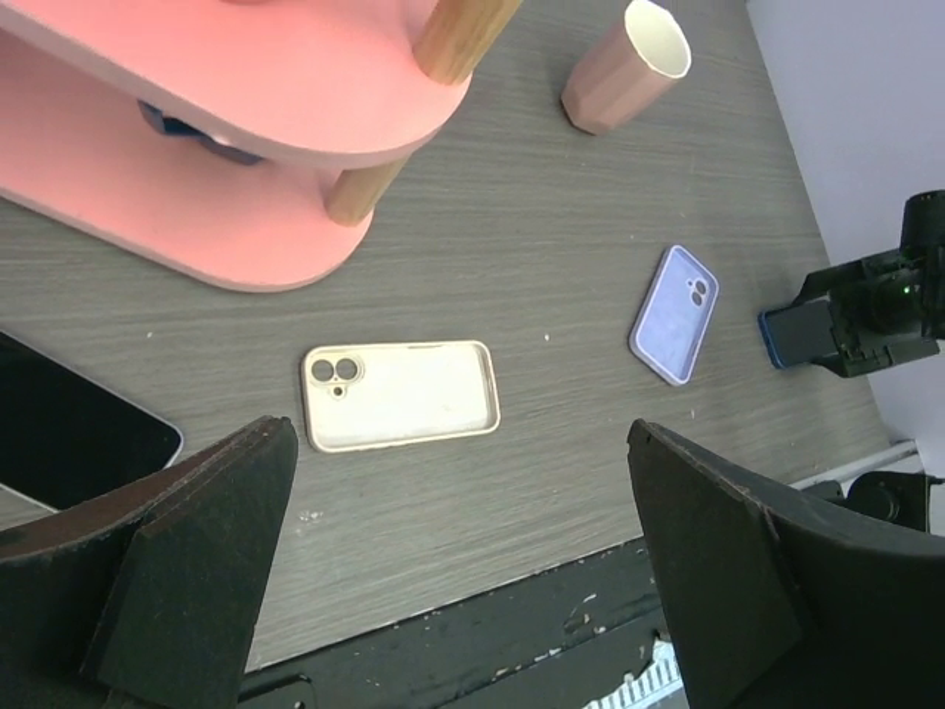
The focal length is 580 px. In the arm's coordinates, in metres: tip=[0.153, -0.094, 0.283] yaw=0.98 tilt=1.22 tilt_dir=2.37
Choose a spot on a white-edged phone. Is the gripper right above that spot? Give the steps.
White-edged phone: at (411, 392)
Going straight down, the gripper lands at: (273, 494)
Gap right in the image ≈ 0.094 m
Gap up in the image ≈ 0.080 m
Image right, in the arm's axes = (cos(yaw), sin(yaw)) = (cos(0.98), sin(0.98)) = (0.557, 0.830)
Image up, in the arm's axes = (-sin(yaw), cos(yaw)) = (-0.830, 0.557)
Move = gap right * image right + gap up * image up = 0.094 * (0.557, 0.830) + 0.080 * (-0.830, 0.557) = (-0.014, 0.123) m
Target = tip + move = (0.153, -0.094) + (-0.014, 0.123) = (0.139, 0.029) m
Distance to move = sqrt((-0.014)^2 + 0.123^2) = 0.124 m
Lined up (within 0.02 m)? 0.124 >= 0.02, so no
